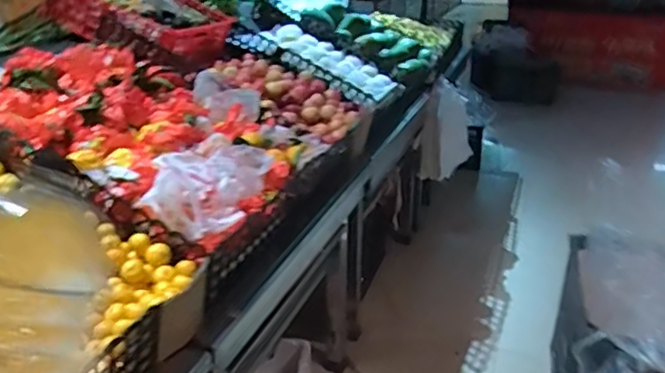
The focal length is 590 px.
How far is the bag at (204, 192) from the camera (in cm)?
116.8
